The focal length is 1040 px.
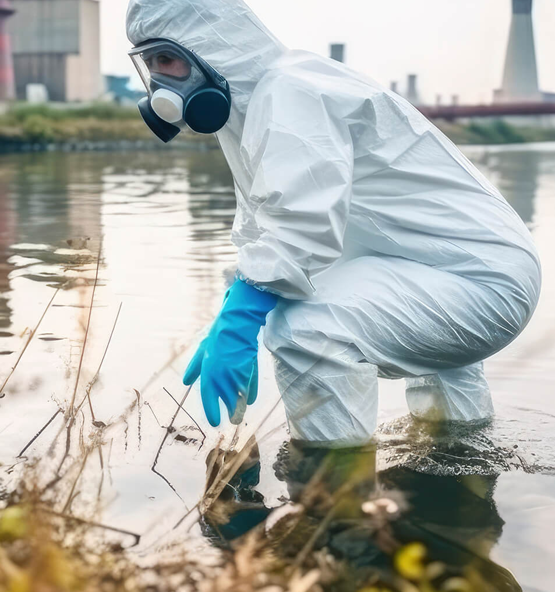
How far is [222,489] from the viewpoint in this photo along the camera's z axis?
313 cm

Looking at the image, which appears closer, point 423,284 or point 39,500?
point 39,500

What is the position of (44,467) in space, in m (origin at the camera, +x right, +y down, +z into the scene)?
(-0.66, 0.49, 2.97)

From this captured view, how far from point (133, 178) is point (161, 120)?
57.3 ft

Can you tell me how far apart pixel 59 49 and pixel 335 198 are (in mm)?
60535

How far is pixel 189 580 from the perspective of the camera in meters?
2.33

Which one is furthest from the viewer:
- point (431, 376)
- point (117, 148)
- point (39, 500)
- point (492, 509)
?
point (117, 148)

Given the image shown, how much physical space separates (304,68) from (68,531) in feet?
5.90

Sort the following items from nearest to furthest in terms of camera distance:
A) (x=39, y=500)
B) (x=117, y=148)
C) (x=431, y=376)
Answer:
(x=39, y=500) → (x=431, y=376) → (x=117, y=148)

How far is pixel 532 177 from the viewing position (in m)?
24.2

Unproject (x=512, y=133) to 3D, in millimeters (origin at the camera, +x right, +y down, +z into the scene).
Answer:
(16393, -11391, 72113)

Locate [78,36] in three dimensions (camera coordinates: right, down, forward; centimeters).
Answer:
(-1149, -1504, 6020)

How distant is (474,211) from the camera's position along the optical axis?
3.75 meters

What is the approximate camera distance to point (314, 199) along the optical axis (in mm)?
3322

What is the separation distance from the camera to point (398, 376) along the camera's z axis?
3844mm

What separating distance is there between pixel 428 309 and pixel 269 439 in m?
0.89

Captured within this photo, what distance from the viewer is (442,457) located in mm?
3762

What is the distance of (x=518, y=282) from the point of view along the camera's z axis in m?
3.68

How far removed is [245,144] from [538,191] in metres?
16.8

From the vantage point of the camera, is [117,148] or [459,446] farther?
[117,148]

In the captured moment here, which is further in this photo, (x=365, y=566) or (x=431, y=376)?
(x=431, y=376)

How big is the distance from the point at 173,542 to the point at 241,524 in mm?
335

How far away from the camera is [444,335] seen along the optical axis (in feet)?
12.0
